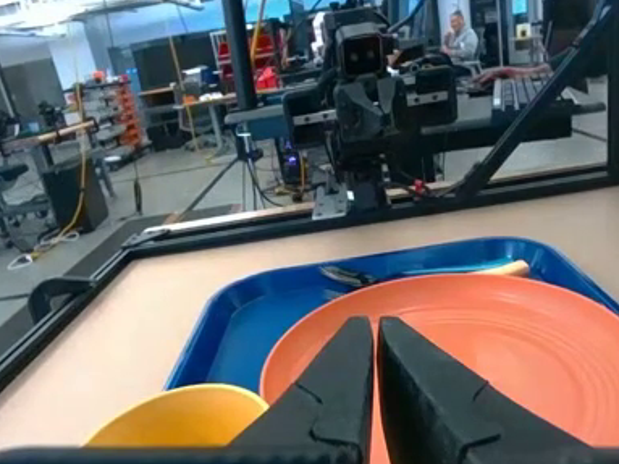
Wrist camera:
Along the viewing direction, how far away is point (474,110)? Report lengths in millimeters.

approx. 1254 mm

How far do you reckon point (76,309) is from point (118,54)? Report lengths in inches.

approx. 189.4 in

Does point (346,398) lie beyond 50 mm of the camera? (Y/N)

Y

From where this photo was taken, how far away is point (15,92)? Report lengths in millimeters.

approx. 4667 mm

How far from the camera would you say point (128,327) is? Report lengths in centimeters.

approx. 64.9 cm

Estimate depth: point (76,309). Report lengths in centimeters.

approx. 73.0 cm

